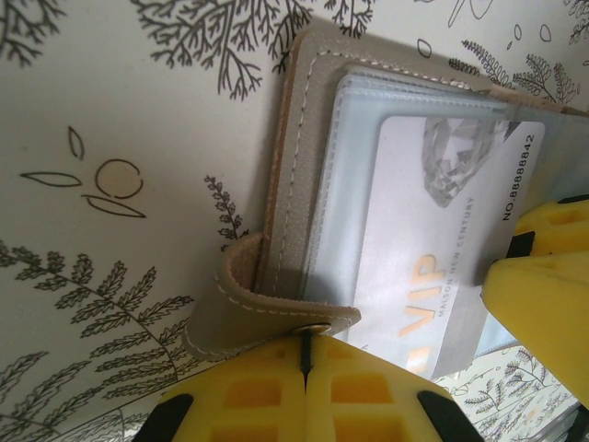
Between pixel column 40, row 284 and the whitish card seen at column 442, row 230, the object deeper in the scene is the whitish card seen at column 442, row 230.
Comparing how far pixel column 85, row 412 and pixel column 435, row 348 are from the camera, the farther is pixel column 435, row 348.
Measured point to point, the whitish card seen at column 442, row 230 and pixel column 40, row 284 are 9.2 cm apart.
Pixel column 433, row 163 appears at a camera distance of 8.6 cm.
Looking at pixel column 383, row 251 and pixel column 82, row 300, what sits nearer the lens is pixel column 82, row 300.
